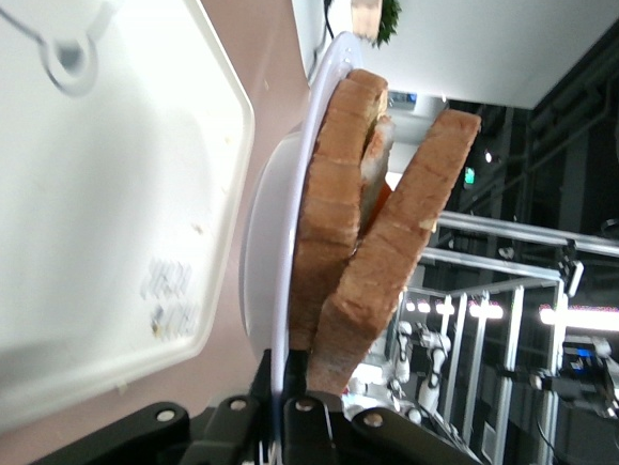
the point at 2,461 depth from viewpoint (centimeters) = 20
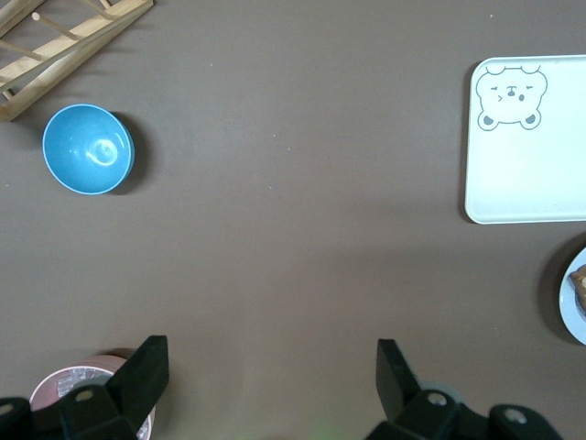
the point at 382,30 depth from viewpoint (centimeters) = 56
